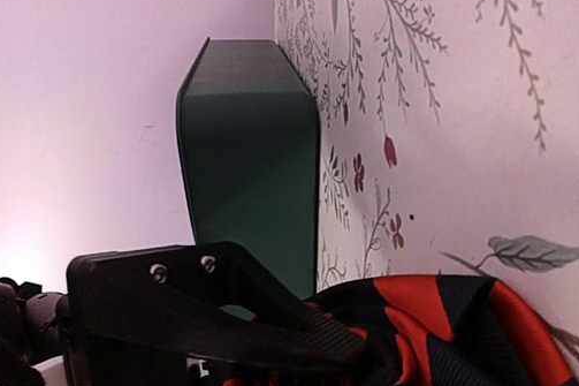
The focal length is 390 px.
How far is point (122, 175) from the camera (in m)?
0.582
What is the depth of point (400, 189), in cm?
12.1
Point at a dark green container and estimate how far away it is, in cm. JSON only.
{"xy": [246, 111], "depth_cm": 21.2}
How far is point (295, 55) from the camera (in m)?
0.308
